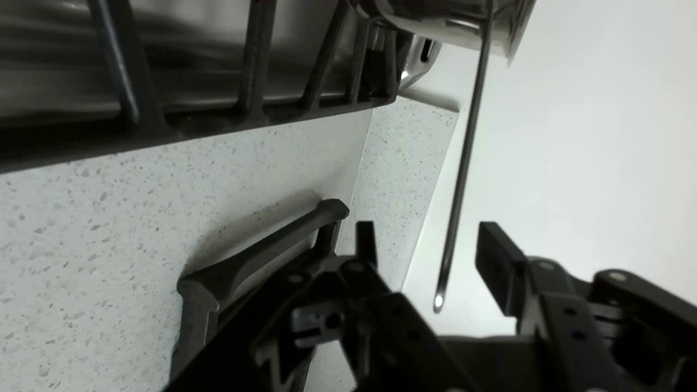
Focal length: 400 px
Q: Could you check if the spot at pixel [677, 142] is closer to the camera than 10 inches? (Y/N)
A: N
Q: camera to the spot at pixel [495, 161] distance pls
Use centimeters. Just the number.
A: 47.4
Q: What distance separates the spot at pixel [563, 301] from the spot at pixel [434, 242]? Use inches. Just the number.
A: 17.0
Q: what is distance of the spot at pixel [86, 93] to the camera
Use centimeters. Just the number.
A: 14.8
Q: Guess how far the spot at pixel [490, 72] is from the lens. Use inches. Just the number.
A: 17.6
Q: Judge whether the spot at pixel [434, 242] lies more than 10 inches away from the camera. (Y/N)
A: Y
